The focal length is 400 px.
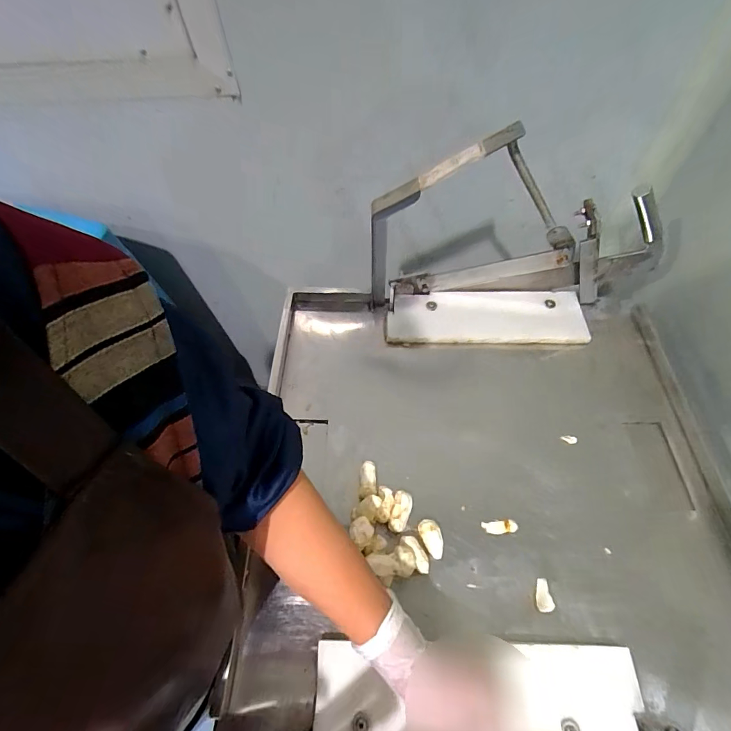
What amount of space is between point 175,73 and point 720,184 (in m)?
0.834

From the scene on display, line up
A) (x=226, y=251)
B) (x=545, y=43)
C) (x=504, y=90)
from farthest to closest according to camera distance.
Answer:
1. (x=226, y=251)
2. (x=504, y=90)
3. (x=545, y=43)

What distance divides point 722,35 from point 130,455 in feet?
2.576

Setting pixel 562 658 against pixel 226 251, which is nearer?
pixel 562 658

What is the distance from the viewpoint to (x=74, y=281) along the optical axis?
0.182 m

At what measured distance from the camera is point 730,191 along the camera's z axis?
60.0 cm

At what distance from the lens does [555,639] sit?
416 millimetres

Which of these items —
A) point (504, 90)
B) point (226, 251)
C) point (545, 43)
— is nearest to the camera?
point (545, 43)

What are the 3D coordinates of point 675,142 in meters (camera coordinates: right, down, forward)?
(0.501, -0.360, 0.642)

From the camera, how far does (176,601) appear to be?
0.769 ft

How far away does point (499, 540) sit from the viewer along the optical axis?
48.0cm

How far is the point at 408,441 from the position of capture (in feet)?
1.795

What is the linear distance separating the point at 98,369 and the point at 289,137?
638 millimetres

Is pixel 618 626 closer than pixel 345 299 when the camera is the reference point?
Yes

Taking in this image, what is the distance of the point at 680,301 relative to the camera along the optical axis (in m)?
0.686

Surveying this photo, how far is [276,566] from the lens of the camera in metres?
0.329

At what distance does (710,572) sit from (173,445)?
574mm

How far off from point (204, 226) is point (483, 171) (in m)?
0.560

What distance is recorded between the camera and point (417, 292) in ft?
2.169

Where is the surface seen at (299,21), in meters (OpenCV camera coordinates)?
(-0.073, -0.382, 0.440)

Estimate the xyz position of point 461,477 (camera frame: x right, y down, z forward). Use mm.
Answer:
(127, 148, 522)

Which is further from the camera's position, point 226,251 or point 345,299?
point 226,251

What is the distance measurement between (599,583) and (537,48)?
645 mm
